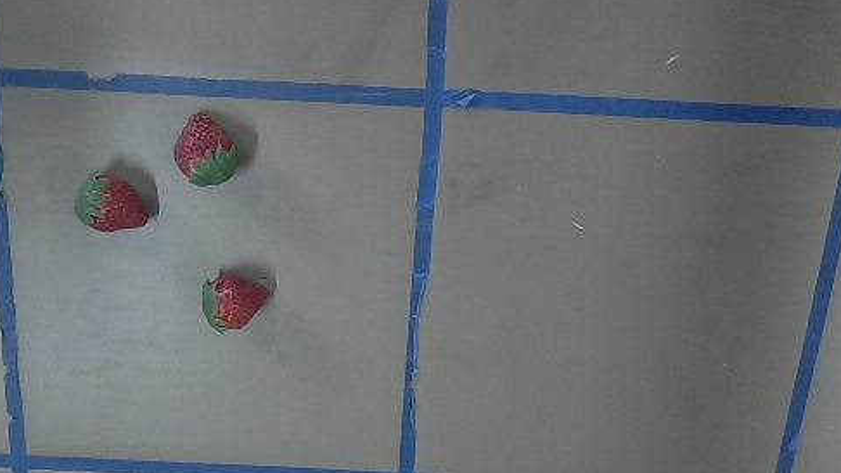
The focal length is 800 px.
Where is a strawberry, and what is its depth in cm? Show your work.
Position in the image: (205, 148)
Opposite edges: (182, 130), (230, 178)
Size in the image = sqrt((230 - 182)^2 + (178 - 130)^2) = 68 px
Actual size ≈ 3.5 cm
Depth = focal length * actual size / size in the image = 800 * 3.5 / 68 = 41.2 cm
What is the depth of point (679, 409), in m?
0.492
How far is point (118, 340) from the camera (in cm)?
48.0
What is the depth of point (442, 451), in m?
0.499
